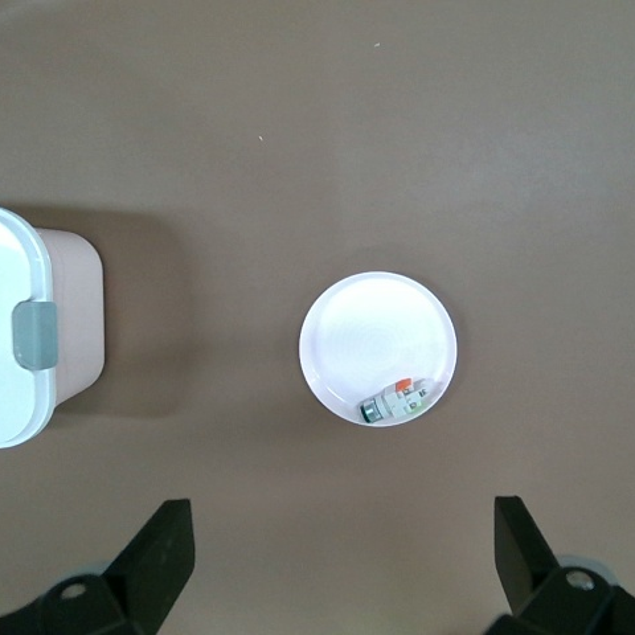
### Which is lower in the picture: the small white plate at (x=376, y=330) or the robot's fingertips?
the robot's fingertips

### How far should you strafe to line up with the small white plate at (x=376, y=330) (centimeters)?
right by 1.3 cm

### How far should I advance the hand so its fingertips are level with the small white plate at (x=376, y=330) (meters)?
0.442 m

